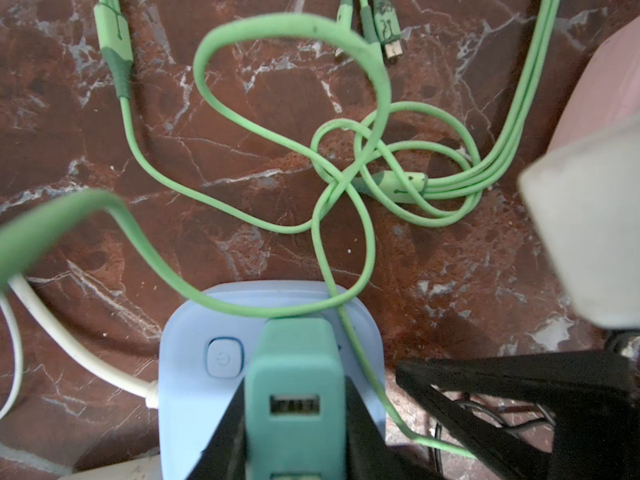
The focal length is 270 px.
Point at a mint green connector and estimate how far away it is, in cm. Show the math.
Position in the image: (112, 29)
Edge pixels: (100, 51), (131, 46)
Apparent size = √((131 - 100)² + (51 - 46)²) = 31 px
Actual size ≈ 1.5 cm
Distance from the camera = focal length · actual size / apparent size = 270 · 1.5 / 31 = 13.1 cm
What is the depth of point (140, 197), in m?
0.146
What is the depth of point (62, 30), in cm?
14.6
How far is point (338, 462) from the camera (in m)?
0.068
